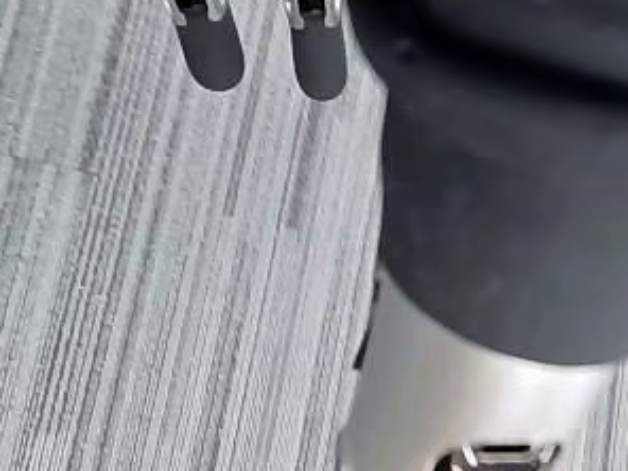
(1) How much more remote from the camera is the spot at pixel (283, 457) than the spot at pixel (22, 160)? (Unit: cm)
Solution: Around 10.5 centimeters
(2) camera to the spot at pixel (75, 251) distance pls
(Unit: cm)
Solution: Around 57.7 centimeters
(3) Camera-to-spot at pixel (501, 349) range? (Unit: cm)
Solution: Around 6.4 centimeters
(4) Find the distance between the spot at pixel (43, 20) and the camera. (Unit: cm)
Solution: Around 55.9 centimeters
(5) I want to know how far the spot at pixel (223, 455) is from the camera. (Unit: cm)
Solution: Around 63.7 centimeters
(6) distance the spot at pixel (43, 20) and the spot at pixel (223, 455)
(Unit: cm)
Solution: Around 41.9 centimeters
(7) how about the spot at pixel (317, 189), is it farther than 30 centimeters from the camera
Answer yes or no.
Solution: Yes
